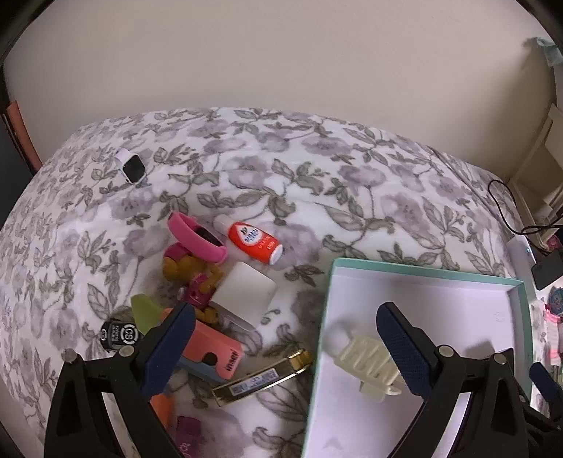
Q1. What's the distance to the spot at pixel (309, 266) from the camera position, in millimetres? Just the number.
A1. 213

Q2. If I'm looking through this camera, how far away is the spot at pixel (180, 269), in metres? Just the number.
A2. 0.17

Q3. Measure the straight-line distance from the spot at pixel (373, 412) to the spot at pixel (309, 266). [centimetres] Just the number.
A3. 15

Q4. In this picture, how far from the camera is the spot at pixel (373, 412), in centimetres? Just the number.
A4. 13

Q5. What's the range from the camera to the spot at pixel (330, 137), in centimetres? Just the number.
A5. 35

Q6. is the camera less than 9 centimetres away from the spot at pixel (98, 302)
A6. No.

